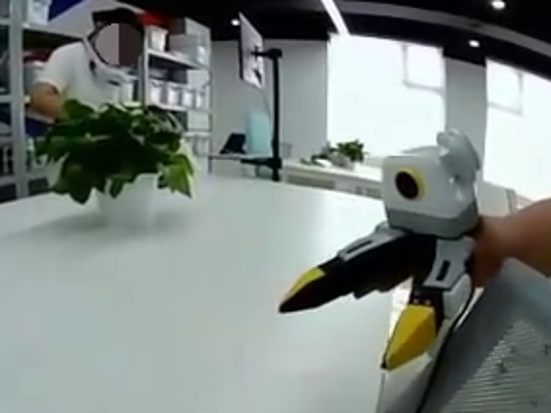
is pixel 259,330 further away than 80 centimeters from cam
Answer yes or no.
No.

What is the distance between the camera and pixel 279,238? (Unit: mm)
942 millimeters.

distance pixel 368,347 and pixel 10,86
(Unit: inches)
101.7 inches.

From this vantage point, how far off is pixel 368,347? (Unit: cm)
48.3 centimeters.

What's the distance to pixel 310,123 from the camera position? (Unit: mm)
5693 millimeters.

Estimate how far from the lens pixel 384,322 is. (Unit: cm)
56.3 centimeters.

